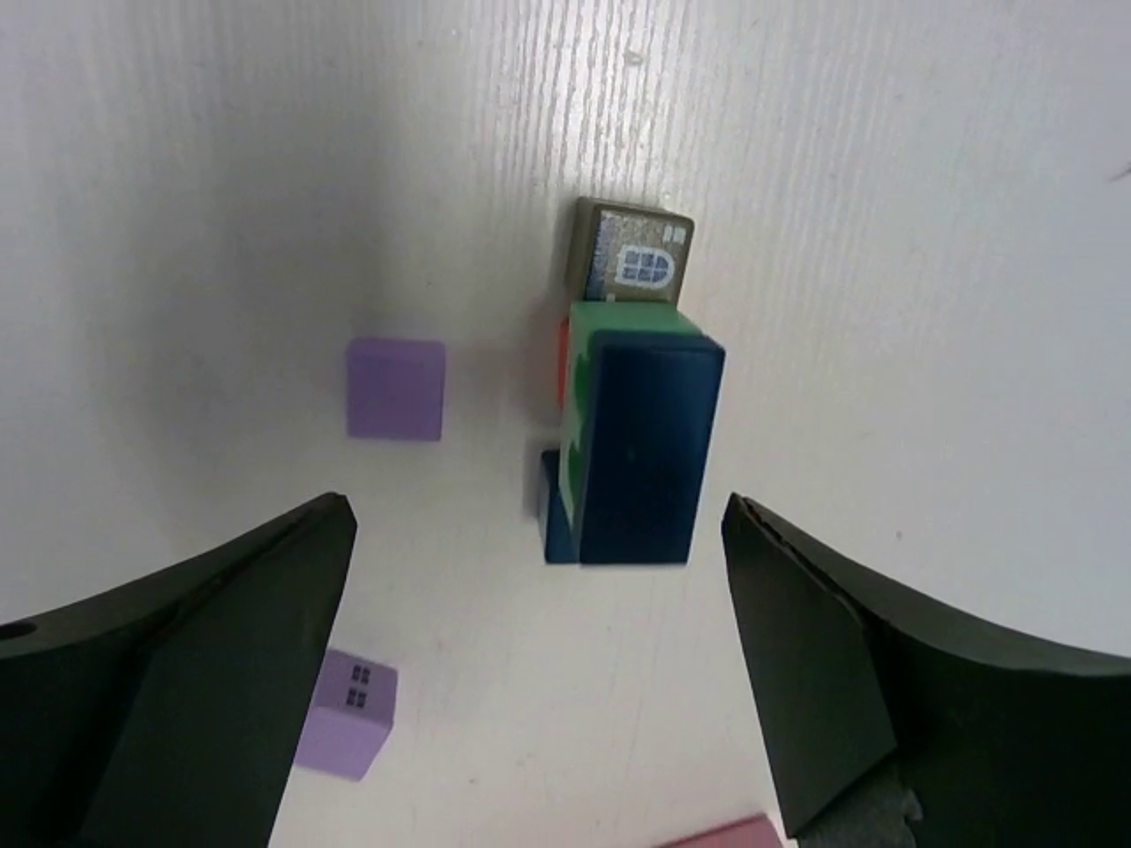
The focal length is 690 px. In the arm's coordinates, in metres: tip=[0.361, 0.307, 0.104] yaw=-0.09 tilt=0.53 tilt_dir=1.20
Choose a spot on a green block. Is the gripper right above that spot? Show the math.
Green block: at (591, 317)
Going straight down, the gripper lands at: (503, 383)
Gap right in the image ≈ 0.019 m
Gap up in the image ≈ 0.033 m
Image right, in the arm's axes = (cos(yaw), sin(yaw)) = (cos(-0.09), sin(-0.09)) = (0.996, -0.090)
Image up, in the arm's axes = (-sin(yaw), cos(yaw)) = (0.090, 0.996)
Move = gap right × image right + gap up × image up = 0.019 × (0.996, -0.090) + 0.033 × (0.090, 0.996) = (0.022, 0.031) m
Goal = tip + move = (0.361, 0.307) + (0.022, 0.031) = (0.383, 0.338) m
Distance to move = √(0.022² + 0.031²) = 0.038 m
Lined up (within 0.02 m)? 0.038 ≥ 0.02, so no
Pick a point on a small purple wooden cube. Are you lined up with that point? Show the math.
Small purple wooden cube: at (347, 725)
Going straight down, the gripper lands at: (503, 383)
Gap right in the image ≈ -0.061 m
Gap up in the image ≈ -0.116 m
Image right, in the arm's axes = (cos(yaw), sin(yaw)) = (cos(-0.09), sin(-0.09)) = (0.996, -0.090)
Image up, in the arm's axes = (-sin(yaw), cos(yaw)) = (0.090, 0.996)
Move = gap right × image right + gap up × image up = -0.061 × (0.996, -0.090) + (-0.116) × (0.090, 0.996) = (-0.071, -0.110) m
Goal = tip + move = (0.361, 0.307) + (-0.071, -0.110) = (0.290, 0.197) m
Distance to move = √((-0.071)² + (-0.110)²) = 0.131 m
Lined up (within 0.02 m)? 0.131 ≥ 0.02, so no
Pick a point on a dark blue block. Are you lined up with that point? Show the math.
Dark blue block: at (654, 380)
Going straight down, the gripper lands at: (503, 383)
Gap right in the image ≈ 0.030 m
Gap up in the image ≈ 0.024 m
Image right, in the arm's axes = (cos(yaw), sin(yaw)) = (cos(-0.09), sin(-0.09)) = (0.996, -0.090)
Image up, in the arm's axes = (-sin(yaw), cos(yaw)) = (0.090, 0.996)
Move = gap right × image right + gap up × image up = 0.030 × (0.996, -0.090) + 0.024 × (0.090, 0.996) = (0.032, 0.021) m
Goal = tip + move = (0.361, 0.307) + (0.032, 0.021) = (0.393, 0.328) m
Distance to move = √(0.032² + 0.021²) = 0.038 m
Lined up (within 0.02 m)? 0.038 ≥ 0.02, so no
